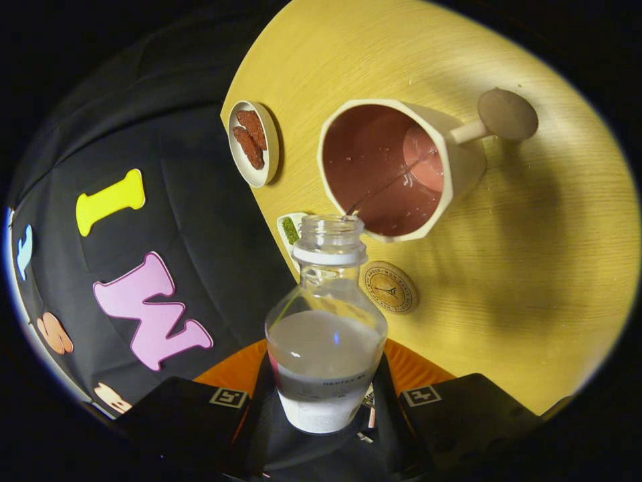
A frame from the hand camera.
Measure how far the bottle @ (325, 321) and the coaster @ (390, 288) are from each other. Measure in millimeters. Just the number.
247

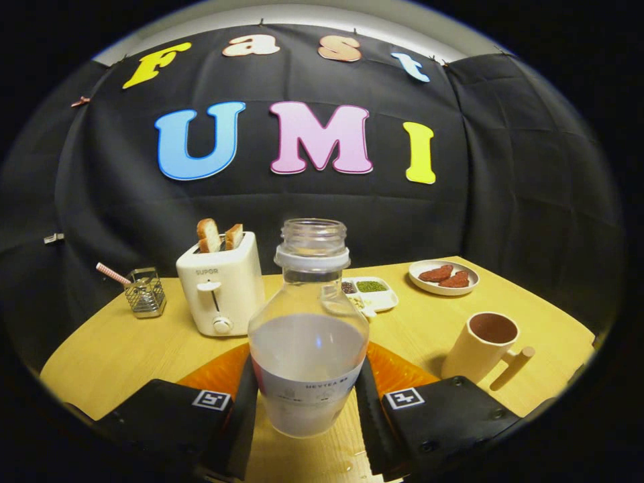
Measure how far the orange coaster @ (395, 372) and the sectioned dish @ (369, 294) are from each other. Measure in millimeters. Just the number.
391

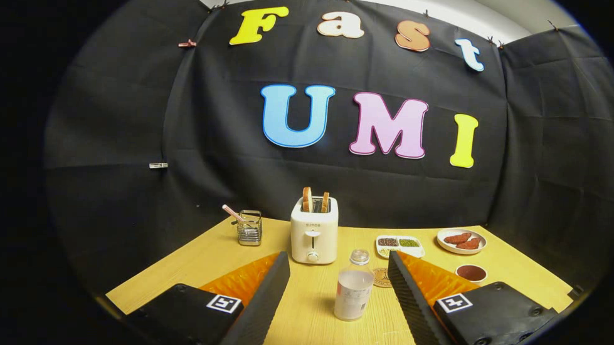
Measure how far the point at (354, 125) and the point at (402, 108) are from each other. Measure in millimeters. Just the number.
244

